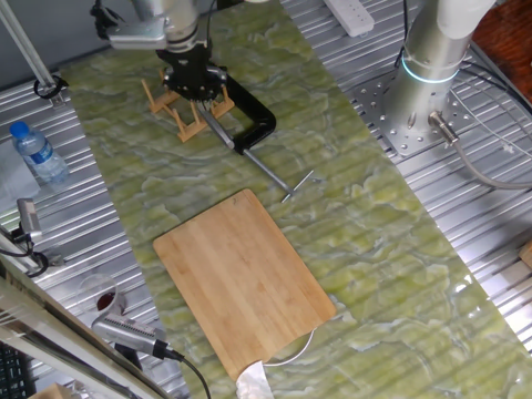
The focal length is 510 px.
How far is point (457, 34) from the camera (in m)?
0.966
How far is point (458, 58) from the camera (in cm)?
103.6
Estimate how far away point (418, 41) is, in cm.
101.5
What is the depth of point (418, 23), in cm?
99.9
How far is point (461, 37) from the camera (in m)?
0.976
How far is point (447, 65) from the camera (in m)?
1.041
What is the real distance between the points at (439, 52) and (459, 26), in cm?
7.3
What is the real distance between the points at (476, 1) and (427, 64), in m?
0.171
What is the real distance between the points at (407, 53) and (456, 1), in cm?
19.6
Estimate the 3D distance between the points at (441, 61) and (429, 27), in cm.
8.4
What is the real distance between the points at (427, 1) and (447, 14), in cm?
5.8
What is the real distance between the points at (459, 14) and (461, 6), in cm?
2.1
